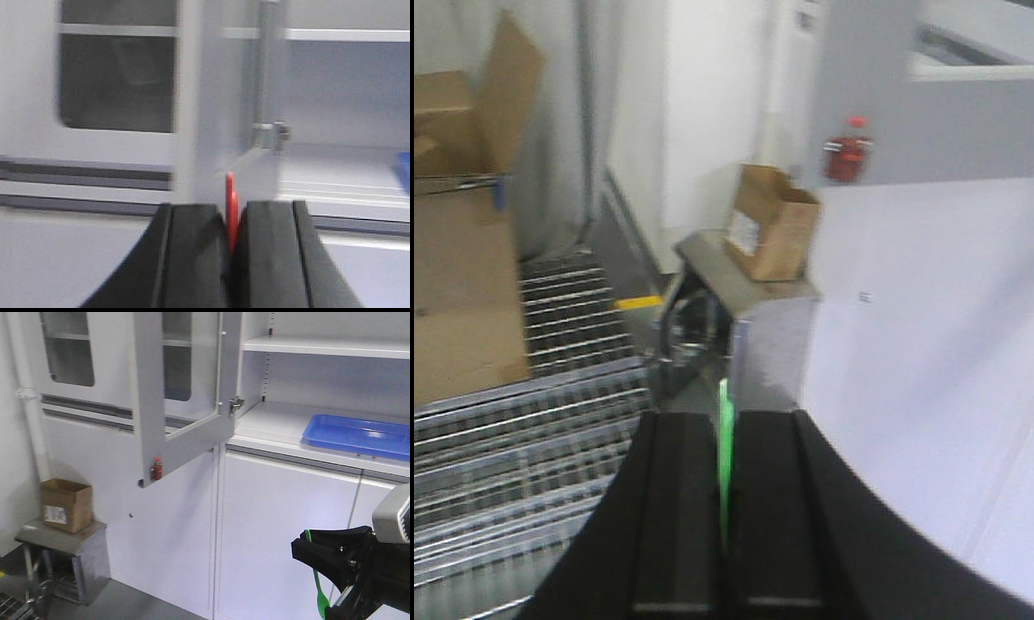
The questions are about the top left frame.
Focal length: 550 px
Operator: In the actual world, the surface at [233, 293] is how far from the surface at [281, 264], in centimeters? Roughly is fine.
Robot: roughly 1 cm
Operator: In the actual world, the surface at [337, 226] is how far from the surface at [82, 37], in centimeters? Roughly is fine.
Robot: roughly 56 cm
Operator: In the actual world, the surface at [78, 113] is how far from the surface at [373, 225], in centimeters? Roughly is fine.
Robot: roughly 56 cm
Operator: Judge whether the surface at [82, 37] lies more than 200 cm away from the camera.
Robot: no
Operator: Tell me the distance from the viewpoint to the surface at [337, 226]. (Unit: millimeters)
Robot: roughly 934 mm
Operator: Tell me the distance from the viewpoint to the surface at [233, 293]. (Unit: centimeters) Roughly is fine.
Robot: roughly 9 cm
